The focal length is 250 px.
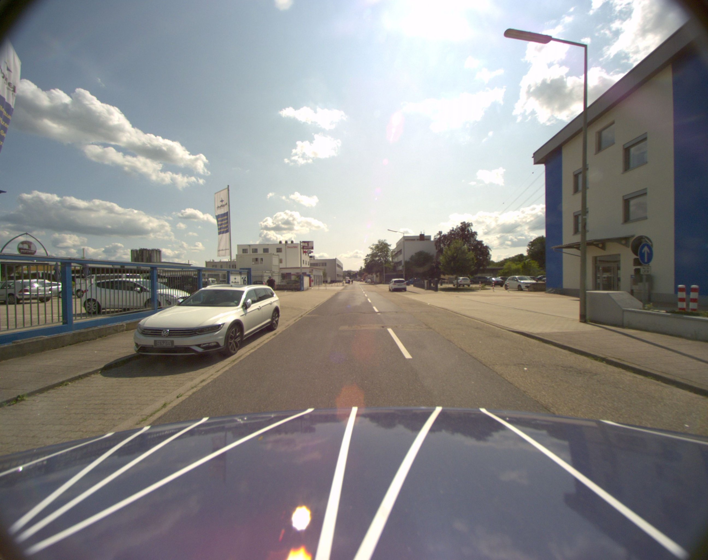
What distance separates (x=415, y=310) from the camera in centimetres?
1196

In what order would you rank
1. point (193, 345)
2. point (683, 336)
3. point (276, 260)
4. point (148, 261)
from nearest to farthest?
point (193, 345), point (683, 336), point (276, 260), point (148, 261)

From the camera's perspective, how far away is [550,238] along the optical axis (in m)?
21.3

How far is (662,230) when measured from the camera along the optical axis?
1282cm

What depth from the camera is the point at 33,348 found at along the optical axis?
16.4 feet

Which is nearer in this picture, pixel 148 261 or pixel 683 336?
pixel 683 336

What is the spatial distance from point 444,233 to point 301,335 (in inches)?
2369

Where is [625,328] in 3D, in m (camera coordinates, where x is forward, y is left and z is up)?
(6.65, -7.22, -1.22)

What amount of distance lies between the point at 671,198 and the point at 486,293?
11.1 meters

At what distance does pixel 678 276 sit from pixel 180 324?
20.7 m

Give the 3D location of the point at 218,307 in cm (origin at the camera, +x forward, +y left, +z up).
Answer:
(710, 390, -71)

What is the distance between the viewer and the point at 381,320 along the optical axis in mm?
9273

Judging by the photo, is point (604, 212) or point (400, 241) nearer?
point (604, 212)

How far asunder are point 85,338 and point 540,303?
18026 mm

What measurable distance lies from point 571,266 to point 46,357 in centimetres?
2696

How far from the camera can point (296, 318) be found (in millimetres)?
11273

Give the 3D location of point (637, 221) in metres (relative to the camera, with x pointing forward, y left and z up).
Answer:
(14.09, -15.98, 3.47)

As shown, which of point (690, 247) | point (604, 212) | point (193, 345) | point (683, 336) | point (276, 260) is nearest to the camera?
point (193, 345)

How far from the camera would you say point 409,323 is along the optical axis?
8.60 meters

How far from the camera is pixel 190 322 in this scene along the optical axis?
5.11 m

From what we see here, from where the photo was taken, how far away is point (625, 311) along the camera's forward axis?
21.8 feet

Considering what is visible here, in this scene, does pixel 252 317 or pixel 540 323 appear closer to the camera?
pixel 252 317

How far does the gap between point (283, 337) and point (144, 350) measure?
3.46 metres
